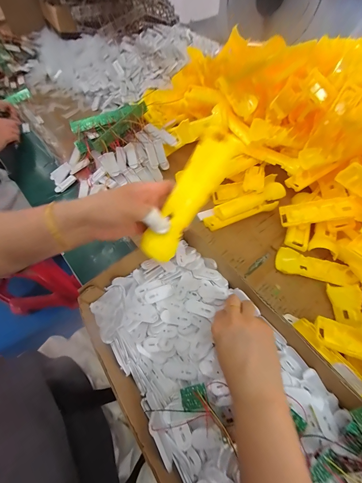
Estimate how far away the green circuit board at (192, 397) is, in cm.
28.3
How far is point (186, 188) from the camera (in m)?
0.249
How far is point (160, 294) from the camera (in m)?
0.356
